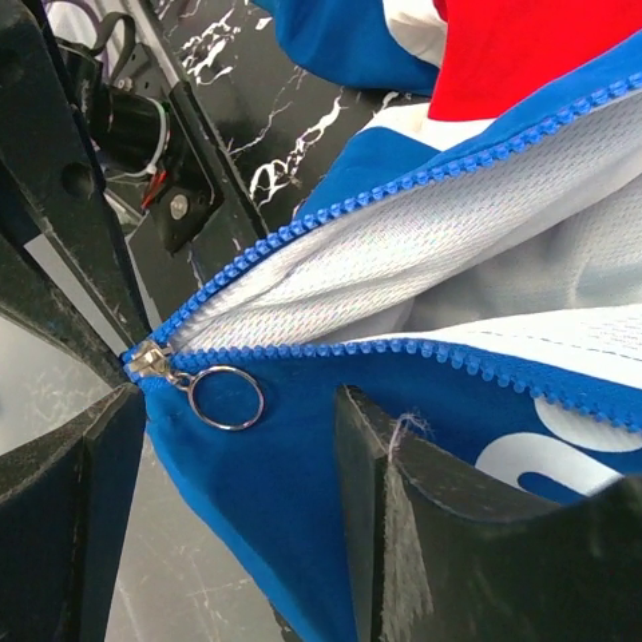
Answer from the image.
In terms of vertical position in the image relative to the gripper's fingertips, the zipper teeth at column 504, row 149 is further up.
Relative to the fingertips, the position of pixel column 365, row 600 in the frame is lower.
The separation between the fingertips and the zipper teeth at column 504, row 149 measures 8.7 cm.
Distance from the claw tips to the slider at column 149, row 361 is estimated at 2.8 cm.
